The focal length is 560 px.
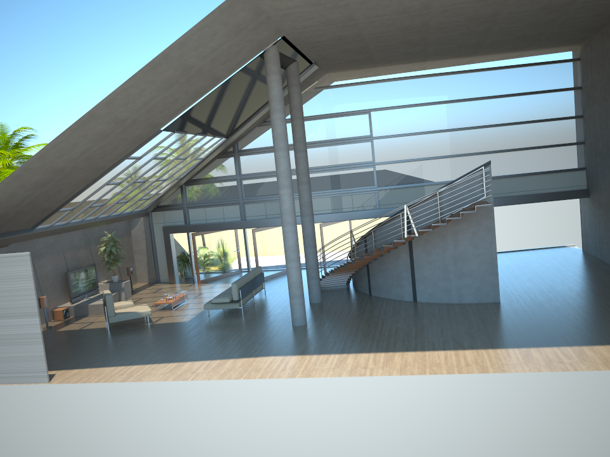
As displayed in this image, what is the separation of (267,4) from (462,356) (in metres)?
7.78

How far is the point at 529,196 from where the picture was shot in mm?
19263

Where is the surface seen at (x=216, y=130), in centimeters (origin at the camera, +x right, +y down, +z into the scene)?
(-274, -304, 1732)

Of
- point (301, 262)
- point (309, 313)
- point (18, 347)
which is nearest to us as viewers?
point (18, 347)

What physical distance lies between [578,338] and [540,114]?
10.6 m

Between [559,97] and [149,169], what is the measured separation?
1383 cm

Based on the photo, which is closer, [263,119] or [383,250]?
[383,250]

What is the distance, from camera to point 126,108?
38.5 ft

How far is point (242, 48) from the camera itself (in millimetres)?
12559

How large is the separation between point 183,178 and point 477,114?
34.9 ft

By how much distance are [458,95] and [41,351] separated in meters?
15.0

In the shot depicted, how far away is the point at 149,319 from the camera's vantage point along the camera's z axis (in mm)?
16408

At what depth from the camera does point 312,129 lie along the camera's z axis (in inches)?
782

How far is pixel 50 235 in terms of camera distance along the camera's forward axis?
16567 mm

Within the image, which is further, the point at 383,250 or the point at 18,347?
the point at 383,250

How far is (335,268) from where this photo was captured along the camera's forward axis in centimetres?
1598

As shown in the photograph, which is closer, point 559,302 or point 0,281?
point 0,281

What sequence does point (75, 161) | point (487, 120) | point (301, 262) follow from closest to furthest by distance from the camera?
point (75, 161)
point (487, 120)
point (301, 262)

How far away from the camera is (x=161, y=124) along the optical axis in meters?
13.9

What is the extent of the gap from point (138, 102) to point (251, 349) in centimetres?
589

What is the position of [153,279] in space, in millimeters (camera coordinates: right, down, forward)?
(-6111, 2058, 22696)

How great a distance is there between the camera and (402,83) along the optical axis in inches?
761

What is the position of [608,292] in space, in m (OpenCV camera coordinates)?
(7.72, 1.64, 14.29)
